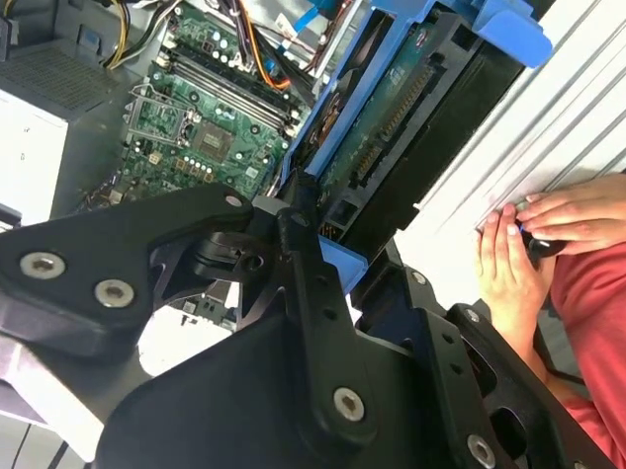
[request] Estimate how far from the lens the disk near (393, 127) is. A rough figure will do. Say it as you would aloud.
[reply] one hundred fourteen millimetres
[request] Is the point at (477, 258) at a shallower depth than the point at (572, 22)?
[reply] no
[request] How far is the disk near (393, 127) located from the point at (244, 364)? A rough figure will do. Say it as you would aloud.
[reply] seventy-eight millimetres
[request] Of the point at (102, 126) and the point at (18, 314), which sits deeper in the scene?
[reply] the point at (102, 126)
[request] Checking: how far is the point at (138, 114) from my camera right now? A rough figure will do. Say it as you would aloud.
[reply] four hundred twenty-seven millimetres
[request] what is distance of the point at (244, 364) to the camera
A rough figure will do. Say it as you would aloud.
[reply] seventy-four millimetres
[request] Find out if the point at (211, 126) is farther than 600 millimetres from the camera
[reply] no
